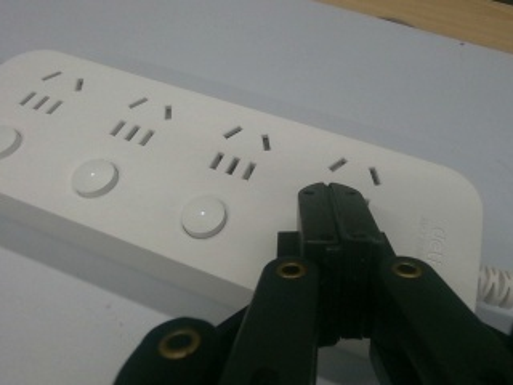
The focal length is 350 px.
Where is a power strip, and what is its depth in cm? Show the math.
Position in the image: (140, 167)
Opposite edges: (187, 287), (241, 106)
Span in the image = sqrt((241 - 187)^2 + (287 - 106)^2) = 189 px
Physical span ≈ 7.1 cm
Depth = focal length * physical span / span in the image = 350 * 7.1 / 189 = 13.1 cm
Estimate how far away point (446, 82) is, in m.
0.200
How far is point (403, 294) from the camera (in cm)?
6.3
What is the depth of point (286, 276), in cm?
6.9
